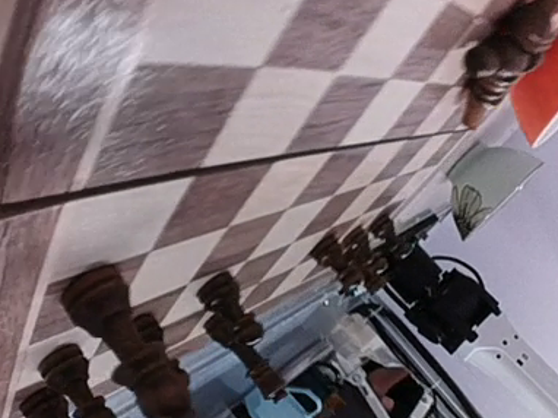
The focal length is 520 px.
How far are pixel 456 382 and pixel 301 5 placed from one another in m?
0.91

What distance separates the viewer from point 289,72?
11.0 centimetres

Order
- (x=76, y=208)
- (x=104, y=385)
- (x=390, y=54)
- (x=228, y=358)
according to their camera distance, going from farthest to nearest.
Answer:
(x=228, y=358) → (x=104, y=385) → (x=390, y=54) → (x=76, y=208)

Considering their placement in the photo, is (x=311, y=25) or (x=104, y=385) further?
(x=104, y=385)

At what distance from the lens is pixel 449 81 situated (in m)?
0.19

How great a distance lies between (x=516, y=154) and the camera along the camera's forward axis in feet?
1.54

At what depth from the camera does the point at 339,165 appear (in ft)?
0.58

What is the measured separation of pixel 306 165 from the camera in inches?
6.26

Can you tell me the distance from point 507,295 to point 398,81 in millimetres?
732

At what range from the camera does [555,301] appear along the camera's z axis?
2.377 feet

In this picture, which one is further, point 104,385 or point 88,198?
point 104,385

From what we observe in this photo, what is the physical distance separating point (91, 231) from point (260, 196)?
0.199ft

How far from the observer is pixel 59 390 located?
137mm

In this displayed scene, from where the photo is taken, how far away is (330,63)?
0.390 ft

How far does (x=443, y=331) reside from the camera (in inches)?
22.58

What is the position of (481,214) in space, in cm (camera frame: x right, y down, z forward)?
(19.2, 0.4, 46.5)

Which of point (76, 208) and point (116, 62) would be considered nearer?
point (116, 62)

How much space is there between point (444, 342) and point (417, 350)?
0.34m

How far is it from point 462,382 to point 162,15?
92.3cm

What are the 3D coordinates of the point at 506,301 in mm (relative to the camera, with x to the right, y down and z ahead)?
(373, 151, 783)

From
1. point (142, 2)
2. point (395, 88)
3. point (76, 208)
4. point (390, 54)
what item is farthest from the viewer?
point (395, 88)

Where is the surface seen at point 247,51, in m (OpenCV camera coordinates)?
(-0.006, -0.029, 0.094)

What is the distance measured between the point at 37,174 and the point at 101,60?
0.075ft
